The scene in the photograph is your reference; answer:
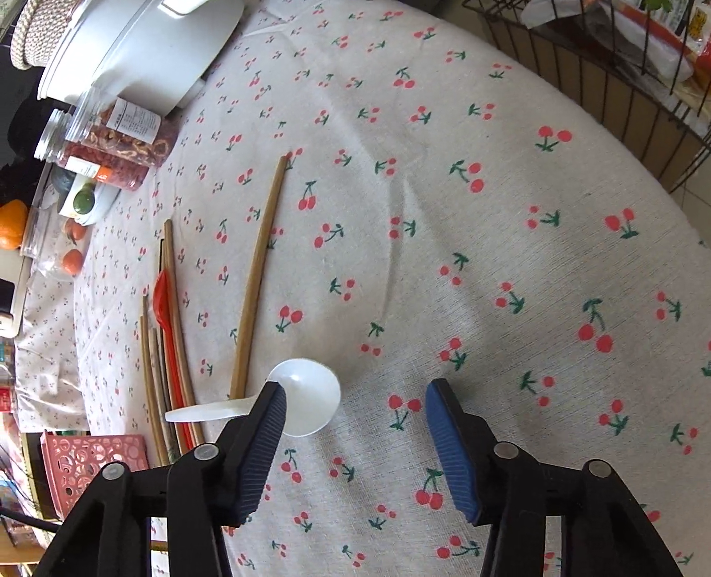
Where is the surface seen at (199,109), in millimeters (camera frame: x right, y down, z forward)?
(-158, -191, 262)

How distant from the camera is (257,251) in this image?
17.5 centimetres

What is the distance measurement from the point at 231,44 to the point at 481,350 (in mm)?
383

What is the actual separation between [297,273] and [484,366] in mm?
100

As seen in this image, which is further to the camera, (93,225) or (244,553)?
(93,225)

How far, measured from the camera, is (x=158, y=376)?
22.0 centimetres

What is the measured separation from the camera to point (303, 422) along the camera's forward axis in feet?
0.451

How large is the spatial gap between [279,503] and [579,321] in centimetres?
16.7

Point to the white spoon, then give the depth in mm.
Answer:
[307,395], 138 mm

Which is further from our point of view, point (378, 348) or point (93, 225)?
point (93, 225)

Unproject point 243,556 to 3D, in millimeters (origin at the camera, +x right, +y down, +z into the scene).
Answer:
(-76, 172, 157)

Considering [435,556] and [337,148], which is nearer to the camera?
[435,556]

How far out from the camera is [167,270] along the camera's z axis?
228 millimetres

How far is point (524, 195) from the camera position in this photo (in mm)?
109

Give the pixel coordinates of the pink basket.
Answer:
(89,462)

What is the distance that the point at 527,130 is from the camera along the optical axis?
11.0 cm

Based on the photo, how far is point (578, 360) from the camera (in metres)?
0.092

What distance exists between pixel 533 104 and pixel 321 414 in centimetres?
16.6

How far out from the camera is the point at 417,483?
0.114 meters
